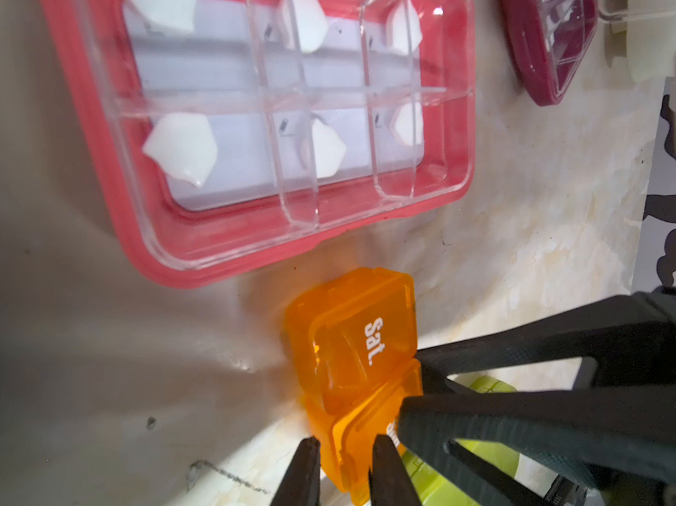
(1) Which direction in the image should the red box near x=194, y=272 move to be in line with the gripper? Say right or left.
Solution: right
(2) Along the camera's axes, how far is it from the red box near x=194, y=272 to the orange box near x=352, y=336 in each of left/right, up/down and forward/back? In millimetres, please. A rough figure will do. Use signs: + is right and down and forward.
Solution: +33, +17, +29
